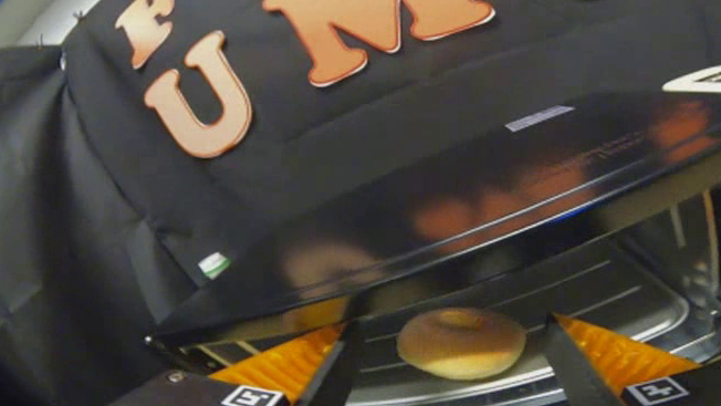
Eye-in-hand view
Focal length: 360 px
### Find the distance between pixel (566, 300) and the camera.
203 mm from the camera.

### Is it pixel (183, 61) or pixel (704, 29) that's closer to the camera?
Pixel (704, 29) is the nearer one.

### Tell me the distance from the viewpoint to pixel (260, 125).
Close to 699 mm.

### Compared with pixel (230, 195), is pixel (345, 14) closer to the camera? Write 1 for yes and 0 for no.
1

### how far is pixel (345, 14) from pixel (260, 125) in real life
approx 293 mm

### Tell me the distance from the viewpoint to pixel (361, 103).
It's 633 mm away.

